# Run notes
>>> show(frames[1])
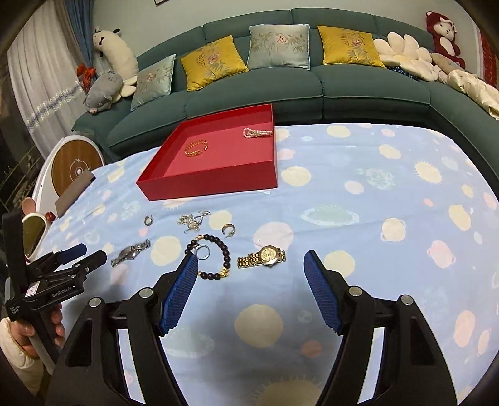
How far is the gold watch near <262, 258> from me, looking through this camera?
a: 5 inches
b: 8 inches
b

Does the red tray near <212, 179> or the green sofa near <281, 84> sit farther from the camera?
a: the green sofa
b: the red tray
a

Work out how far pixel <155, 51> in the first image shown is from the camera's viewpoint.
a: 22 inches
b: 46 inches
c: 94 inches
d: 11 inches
b

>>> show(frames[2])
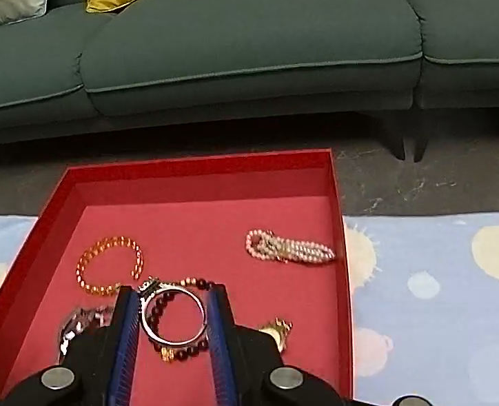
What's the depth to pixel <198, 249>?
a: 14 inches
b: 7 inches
a

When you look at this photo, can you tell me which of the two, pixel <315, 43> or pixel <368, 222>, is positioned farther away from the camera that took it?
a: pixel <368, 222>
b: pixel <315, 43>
b

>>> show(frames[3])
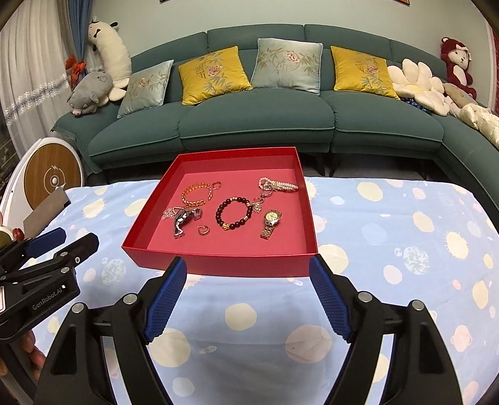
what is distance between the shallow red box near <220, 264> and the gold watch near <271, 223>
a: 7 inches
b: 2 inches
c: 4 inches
c

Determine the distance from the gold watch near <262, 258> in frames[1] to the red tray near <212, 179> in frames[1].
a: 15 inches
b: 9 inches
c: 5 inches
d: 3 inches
c

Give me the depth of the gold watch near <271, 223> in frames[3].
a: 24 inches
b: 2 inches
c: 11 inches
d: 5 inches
c

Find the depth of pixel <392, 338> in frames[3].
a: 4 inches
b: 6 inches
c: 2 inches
b

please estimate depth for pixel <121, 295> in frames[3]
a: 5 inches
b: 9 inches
b

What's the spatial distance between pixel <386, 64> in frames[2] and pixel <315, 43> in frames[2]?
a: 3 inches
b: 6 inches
b

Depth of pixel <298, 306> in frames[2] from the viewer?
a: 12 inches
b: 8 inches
a

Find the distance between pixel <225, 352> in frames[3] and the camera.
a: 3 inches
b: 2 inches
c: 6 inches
c

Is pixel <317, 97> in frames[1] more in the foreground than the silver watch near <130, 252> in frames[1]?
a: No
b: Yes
a

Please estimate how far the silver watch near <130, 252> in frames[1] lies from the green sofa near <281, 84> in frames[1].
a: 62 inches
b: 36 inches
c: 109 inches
b

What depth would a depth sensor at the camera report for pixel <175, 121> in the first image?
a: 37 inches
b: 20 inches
a

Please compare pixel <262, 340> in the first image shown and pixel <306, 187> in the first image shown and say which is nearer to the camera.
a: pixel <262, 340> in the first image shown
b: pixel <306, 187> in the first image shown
a

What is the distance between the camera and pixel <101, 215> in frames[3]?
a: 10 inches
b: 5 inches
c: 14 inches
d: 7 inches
c

